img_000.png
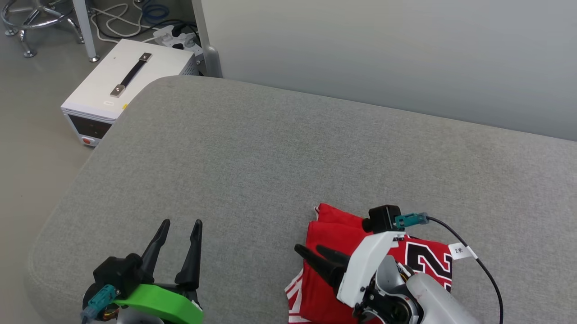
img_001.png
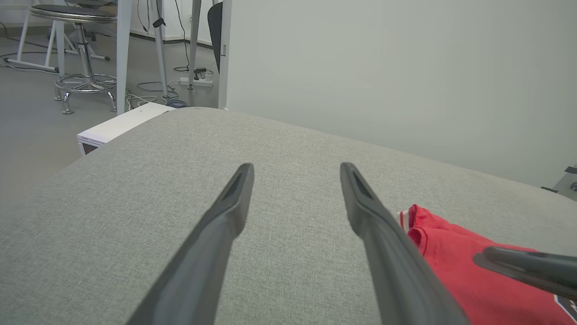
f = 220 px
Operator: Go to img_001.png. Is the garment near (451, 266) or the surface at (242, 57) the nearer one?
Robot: The garment near (451, 266)
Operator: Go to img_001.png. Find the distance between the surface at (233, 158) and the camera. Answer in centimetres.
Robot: Around 35.1 centimetres
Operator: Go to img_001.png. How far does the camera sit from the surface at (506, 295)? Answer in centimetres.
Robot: Around 22.1 centimetres
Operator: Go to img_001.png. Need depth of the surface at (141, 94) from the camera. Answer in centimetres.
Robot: Around 139.4 centimetres
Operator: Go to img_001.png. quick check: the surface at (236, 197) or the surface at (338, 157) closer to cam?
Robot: The surface at (236, 197)
